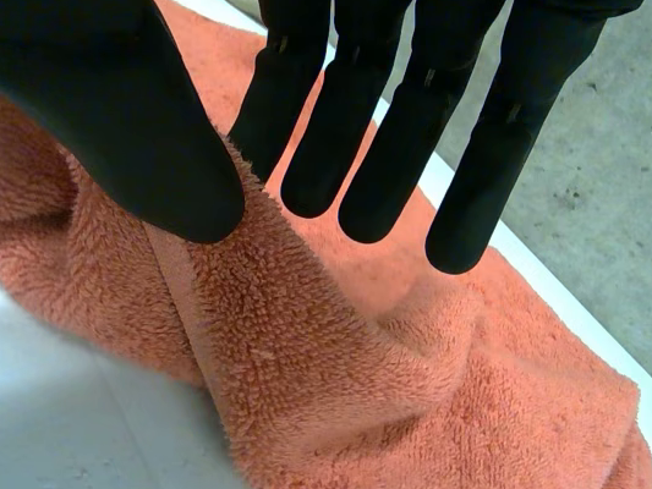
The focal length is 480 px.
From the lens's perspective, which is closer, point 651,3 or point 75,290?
point 75,290

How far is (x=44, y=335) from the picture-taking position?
0.403 feet

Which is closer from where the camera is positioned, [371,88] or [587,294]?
[371,88]

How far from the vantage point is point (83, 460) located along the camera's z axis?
10.8 centimetres

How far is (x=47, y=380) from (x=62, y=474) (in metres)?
0.024

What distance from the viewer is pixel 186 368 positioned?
0.136m

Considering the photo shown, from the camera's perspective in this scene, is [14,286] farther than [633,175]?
No

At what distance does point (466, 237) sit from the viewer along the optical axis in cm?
12.5

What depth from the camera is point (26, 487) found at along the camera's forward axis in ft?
0.323

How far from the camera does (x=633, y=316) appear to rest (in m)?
0.513

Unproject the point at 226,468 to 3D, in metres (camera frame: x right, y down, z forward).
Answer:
(-0.027, 0.062, 0.130)

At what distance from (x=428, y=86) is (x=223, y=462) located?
0.382 ft

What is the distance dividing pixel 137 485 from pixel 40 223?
0.244 feet

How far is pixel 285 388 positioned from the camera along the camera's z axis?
12.5 centimetres

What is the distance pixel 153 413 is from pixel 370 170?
89 mm

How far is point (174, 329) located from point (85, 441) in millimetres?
35

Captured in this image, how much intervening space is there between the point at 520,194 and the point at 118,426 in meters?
0.542

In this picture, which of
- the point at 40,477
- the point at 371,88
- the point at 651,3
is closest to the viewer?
the point at 40,477

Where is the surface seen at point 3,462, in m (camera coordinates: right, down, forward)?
(-0.070, 0.047, 0.099)

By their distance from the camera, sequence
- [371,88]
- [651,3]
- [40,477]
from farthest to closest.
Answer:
[651,3], [371,88], [40,477]

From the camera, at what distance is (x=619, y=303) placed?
519mm

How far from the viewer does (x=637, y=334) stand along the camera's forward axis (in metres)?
0.511

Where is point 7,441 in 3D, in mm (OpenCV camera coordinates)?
(-71, 44, 102)
